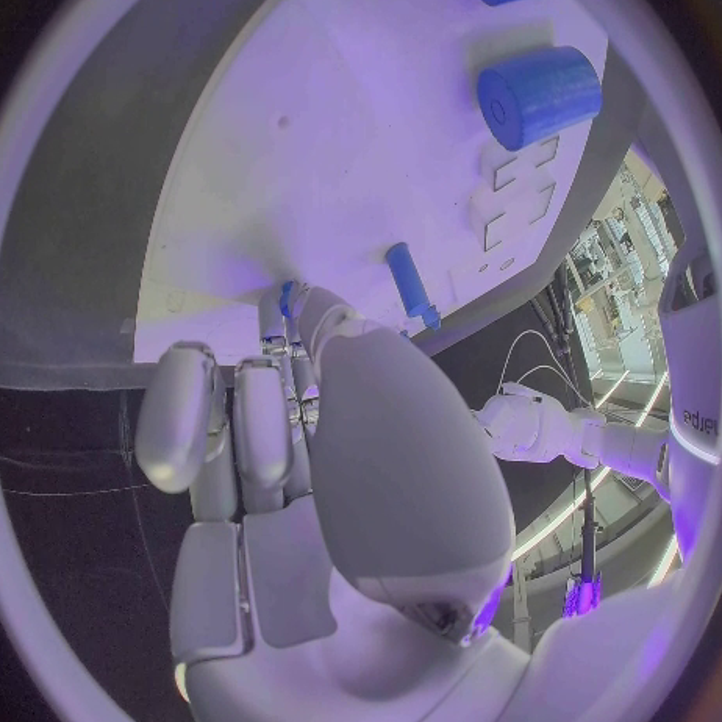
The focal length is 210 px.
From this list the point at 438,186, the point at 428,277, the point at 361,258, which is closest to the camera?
the point at 438,186

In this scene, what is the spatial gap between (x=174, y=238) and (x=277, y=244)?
0.053 metres

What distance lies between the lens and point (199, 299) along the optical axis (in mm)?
114

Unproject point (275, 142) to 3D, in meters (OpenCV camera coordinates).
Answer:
(-0.032, -0.068, 0.061)

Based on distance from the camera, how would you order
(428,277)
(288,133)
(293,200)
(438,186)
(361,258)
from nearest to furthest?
(288,133) < (293,200) < (438,186) < (361,258) < (428,277)

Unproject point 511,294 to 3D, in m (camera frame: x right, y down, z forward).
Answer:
(0.364, -0.128, 0.427)

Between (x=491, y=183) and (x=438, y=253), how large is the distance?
73 mm

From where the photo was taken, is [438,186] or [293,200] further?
[438,186]

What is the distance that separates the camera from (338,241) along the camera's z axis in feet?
0.390

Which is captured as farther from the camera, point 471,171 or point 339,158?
point 471,171

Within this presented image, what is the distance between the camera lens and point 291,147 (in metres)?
0.065

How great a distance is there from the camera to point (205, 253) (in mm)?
82

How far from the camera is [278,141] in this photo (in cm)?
6.1

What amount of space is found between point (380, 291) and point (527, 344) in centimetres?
70.1

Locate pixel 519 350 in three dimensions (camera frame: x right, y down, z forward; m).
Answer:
(0.553, -0.029, 0.619)

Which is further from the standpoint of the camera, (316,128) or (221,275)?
(221,275)

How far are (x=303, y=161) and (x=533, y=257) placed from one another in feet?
1.186

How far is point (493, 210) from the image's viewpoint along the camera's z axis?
0.116 metres

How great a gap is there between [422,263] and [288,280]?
116 mm

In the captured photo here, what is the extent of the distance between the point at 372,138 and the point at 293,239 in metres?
0.058

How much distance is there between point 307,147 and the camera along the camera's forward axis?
0.223 ft

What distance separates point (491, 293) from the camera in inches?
14.11

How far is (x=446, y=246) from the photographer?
0.536 feet
